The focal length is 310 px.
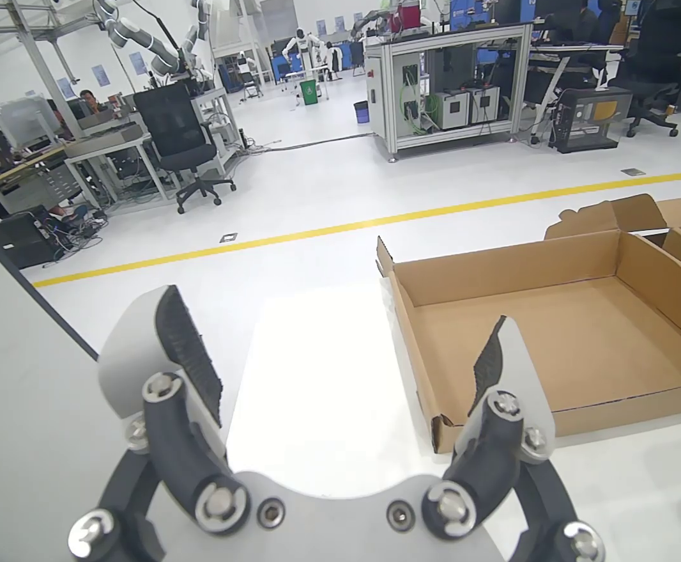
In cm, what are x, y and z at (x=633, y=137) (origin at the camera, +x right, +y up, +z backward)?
(258.0, 126.8, -260.1)

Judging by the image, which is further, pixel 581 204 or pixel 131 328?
pixel 581 204

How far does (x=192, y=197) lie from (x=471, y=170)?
9.042 ft

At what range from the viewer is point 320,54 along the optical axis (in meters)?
6.07

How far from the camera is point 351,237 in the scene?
6.717ft

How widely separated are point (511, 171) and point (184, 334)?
2.89 meters

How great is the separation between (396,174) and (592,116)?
5.425ft

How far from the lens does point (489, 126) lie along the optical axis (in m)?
2.96

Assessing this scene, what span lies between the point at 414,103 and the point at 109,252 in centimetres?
306.6

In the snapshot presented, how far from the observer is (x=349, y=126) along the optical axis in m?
4.32

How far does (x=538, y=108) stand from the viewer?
2.79 metres

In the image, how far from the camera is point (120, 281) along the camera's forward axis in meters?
2.09

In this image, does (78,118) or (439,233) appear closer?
(439,233)

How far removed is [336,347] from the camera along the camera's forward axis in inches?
15.84

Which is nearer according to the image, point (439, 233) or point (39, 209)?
point (439, 233)

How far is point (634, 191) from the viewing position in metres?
1.96

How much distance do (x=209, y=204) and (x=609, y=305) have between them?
317.5 centimetres

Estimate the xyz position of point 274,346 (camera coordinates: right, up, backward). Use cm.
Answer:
(-9.2, -9.1, -41.9)

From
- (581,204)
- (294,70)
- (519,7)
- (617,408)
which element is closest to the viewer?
(617,408)

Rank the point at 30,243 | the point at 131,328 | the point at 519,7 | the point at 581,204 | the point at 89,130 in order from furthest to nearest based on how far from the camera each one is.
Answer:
the point at 89,130 > the point at 519,7 > the point at 30,243 > the point at 581,204 > the point at 131,328

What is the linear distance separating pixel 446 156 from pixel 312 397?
118.39 inches

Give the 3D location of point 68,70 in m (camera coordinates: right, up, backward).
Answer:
(-3.359, 2.607, -3.554)

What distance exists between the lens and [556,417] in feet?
0.76
